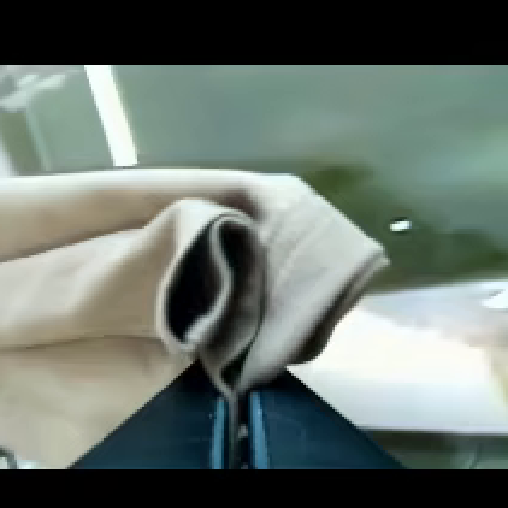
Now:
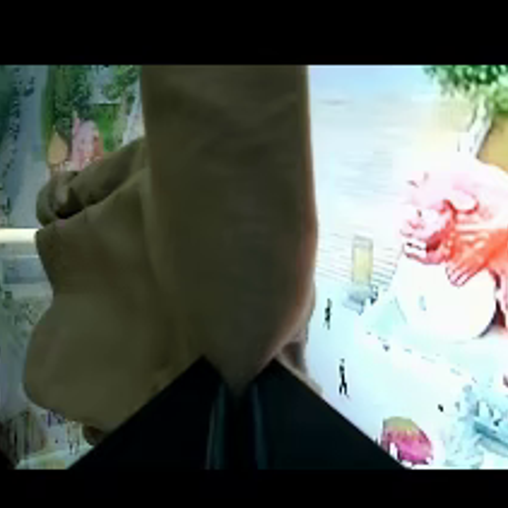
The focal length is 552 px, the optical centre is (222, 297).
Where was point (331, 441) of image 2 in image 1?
on the gripper
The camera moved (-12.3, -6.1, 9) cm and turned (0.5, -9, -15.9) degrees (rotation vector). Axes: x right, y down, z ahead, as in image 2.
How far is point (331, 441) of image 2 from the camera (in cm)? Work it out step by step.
Match in image 1: it moves with the camera, so can't triangulate
Estimated depth ≈ 13.3 cm
